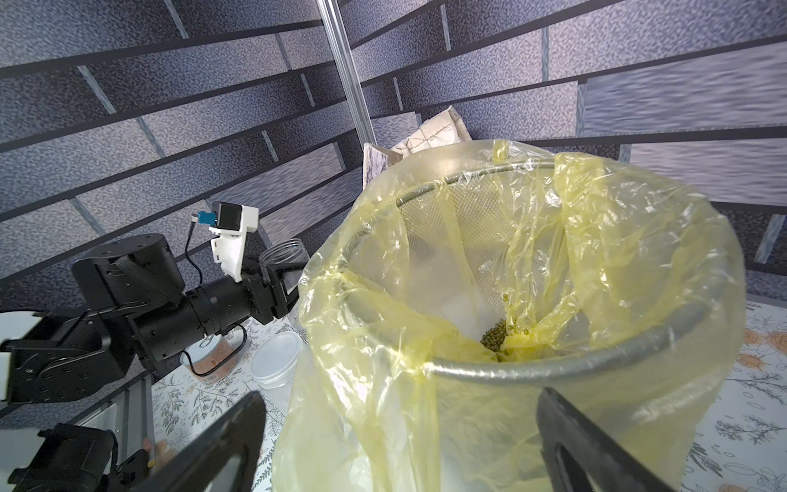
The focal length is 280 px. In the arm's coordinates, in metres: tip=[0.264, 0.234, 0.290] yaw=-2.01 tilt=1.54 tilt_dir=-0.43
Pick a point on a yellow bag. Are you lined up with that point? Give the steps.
Yellow bag: at (618, 238)
Going straight down, the gripper lands at: (428, 479)
Offset right in the picture ≈ 0.162 m
Offset up in the picture ≈ 0.129 m
Picture right, in the arm's axes = (cos(yaw), sin(yaw)) = (cos(-2.01), sin(-2.01)) = (-0.425, -0.905)
Picture up, in the arm's axes = (-sin(yaw), cos(yaw)) = (0.905, -0.425)
Move = offset right * picture right + offset up * picture up = 0.162 * (-0.425, -0.905) + 0.129 * (0.905, -0.425) = (0.048, -0.201) m
Target = tip + move = (0.264, 0.234) + (0.048, -0.201) = (0.312, 0.033) m
Distance to move = sqrt(0.048^2 + (-0.201)^2) = 0.207 m
Lined up (within 0.02 m)? 0.207 >= 0.02, so no
